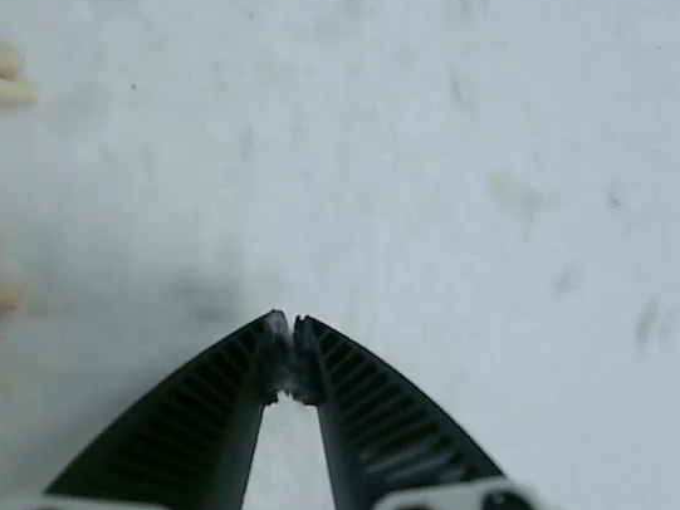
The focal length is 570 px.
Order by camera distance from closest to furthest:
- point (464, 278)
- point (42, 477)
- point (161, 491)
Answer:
point (161, 491)
point (42, 477)
point (464, 278)

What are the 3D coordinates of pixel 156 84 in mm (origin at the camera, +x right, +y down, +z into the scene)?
(-43, -40, 133)

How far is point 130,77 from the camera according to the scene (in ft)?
0.429

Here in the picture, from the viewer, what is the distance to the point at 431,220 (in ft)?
0.509

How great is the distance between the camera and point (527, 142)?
0.167 m

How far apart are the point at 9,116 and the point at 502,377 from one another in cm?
13.9

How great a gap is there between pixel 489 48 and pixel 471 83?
1.2 cm

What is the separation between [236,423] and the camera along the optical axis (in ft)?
0.325

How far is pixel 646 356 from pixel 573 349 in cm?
2.7

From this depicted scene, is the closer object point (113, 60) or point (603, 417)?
point (113, 60)

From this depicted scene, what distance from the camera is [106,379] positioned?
5.10 inches

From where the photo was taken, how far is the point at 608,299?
0.174m

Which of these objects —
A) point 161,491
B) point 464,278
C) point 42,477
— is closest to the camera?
point 161,491

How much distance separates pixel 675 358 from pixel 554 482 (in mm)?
56

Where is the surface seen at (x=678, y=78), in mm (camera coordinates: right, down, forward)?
(108, -57, 188)

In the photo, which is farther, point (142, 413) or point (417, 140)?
point (417, 140)

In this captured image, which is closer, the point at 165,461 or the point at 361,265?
the point at 165,461

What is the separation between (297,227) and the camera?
0.143m

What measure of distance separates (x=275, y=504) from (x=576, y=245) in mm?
111

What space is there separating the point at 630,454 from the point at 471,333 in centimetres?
6.5

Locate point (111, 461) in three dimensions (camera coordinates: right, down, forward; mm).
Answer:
(-35, 32, 86)

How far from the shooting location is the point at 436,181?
15.6cm

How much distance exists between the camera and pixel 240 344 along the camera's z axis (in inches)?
4.56
